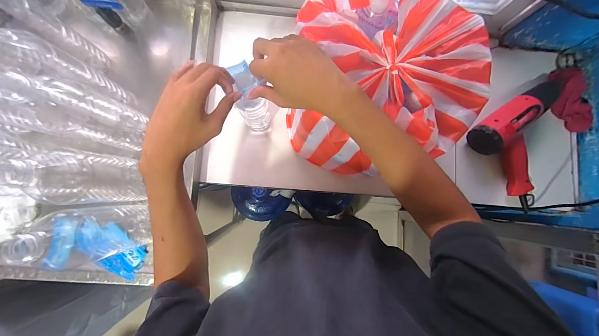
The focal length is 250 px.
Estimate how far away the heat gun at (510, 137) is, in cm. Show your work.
Edge pixels: (560, 78), (522, 208)
Real span ≈ 30.9 cm
Apparent span = √((560 - 522)² + (208 - 78)²) = 135 px
Distance = focal length × real span / apparent span = 250 × 30.9 / 135 = 57.2 cm
